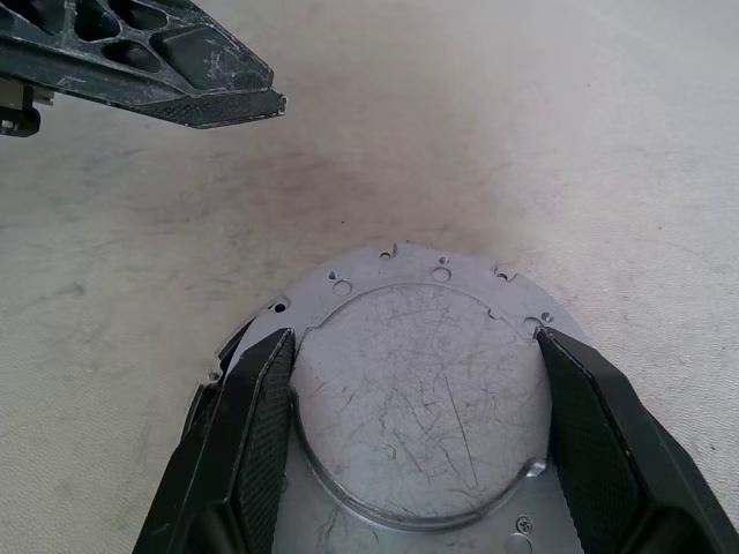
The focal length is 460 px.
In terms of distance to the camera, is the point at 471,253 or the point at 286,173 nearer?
the point at 471,253

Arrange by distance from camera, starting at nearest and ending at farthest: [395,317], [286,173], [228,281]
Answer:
1. [395,317]
2. [228,281]
3. [286,173]

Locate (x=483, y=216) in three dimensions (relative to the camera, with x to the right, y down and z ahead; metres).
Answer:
(0.040, -0.019, 0.152)

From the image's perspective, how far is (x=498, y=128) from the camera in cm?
17.8

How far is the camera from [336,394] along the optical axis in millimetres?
93

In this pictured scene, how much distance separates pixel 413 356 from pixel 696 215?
115mm

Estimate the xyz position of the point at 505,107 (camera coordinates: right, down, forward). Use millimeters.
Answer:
(58, -67, 186)

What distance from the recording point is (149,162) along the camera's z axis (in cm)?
17.6

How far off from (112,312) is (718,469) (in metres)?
0.163

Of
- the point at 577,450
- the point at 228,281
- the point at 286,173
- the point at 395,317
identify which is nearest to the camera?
the point at 577,450

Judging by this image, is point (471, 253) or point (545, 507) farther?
point (471, 253)

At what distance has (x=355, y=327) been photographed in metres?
0.103

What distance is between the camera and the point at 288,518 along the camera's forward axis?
83 mm

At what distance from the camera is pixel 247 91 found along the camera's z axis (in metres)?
0.106

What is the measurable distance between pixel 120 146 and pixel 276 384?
5.75 inches

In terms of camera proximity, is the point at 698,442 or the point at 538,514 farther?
the point at 698,442

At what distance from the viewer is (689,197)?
15.1 cm

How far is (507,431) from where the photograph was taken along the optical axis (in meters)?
0.088

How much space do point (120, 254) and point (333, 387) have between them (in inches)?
3.80

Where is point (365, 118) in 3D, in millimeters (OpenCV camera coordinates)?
(1, -63, 187)

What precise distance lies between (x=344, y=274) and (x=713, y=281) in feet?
0.355

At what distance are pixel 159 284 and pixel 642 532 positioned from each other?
133 mm

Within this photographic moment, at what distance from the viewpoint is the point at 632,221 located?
0.482 ft
